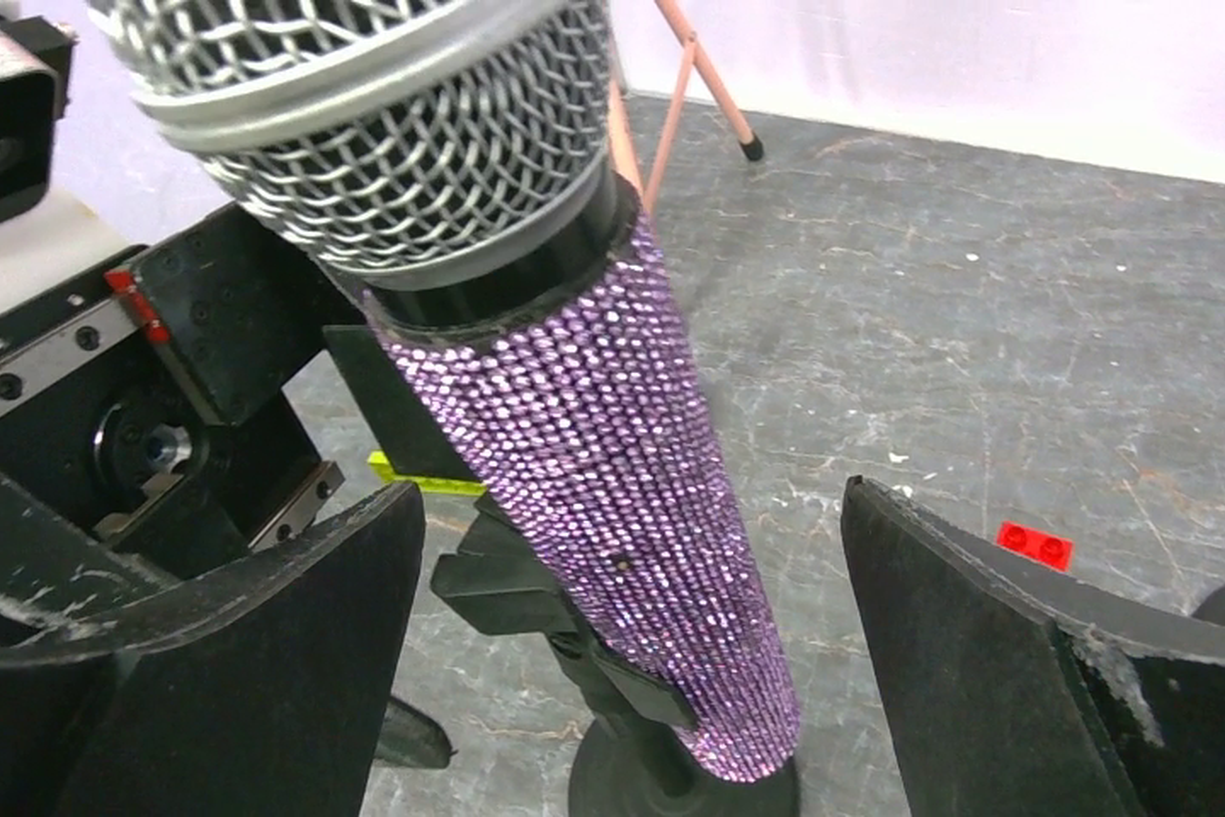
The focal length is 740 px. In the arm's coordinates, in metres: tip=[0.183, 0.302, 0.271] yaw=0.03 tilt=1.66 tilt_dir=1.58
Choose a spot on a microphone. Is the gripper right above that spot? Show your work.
Microphone: at (395, 123)
Spot straight below the gripper: below the image
Offset right in the image ≈ 0.000 m
Offset up in the image ≈ -0.028 m (as if seen from straight overhead; perspective puts the point's pixel above the landing spot)
Image right, in the arm's axes = (cos(yaw), sin(yaw)) = (cos(0.03), sin(0.03)) = (1.000, 0.030)
Image up, in the arm's axes = (-sin(yaw), cos(yaw)) = (-0.030, 1.000)
Move = offset right × image right + offset up × image up = 0.000 × (1.000, 0.030) + (-0.028) × (-0.030, 1.000) = (0.001, -0.028) m
Goal = tip + move = (0.183, 0.302) + (0.001, -0.028) = (0.184, 0.274) m
Distance to move = √(0.001² + (-0.028)²) = 0.028 m
Lined up (within 0.02 m)? 0.028 ≥ 0.02, so no
